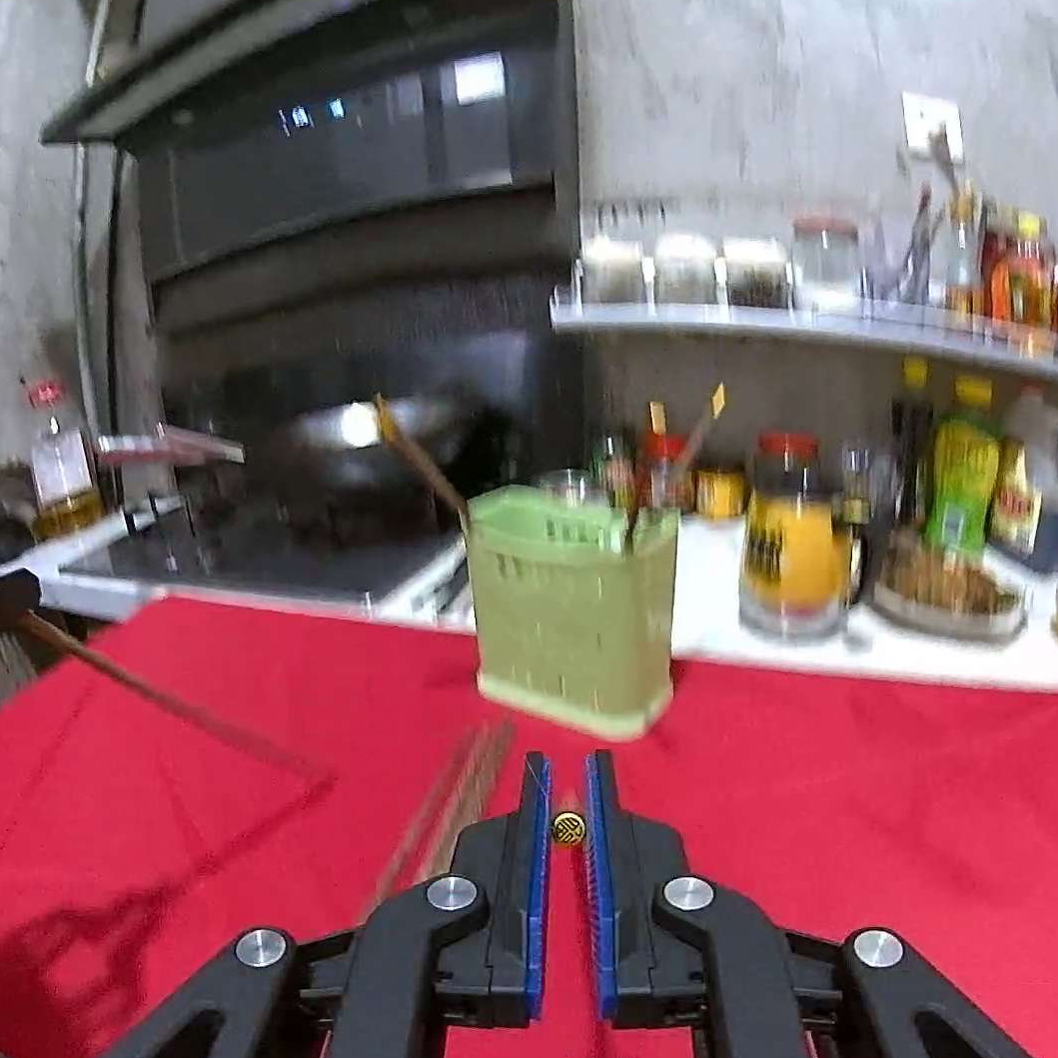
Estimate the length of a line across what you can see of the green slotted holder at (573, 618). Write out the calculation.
True span ≈ 14.1 cm
Edges: (473, 602), (672, 610)
Apparent span = √((672 − 473)² + (610 − 602)²) = 199 px
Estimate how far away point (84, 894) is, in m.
0.267
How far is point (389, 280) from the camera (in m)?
0.835
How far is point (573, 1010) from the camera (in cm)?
23.6
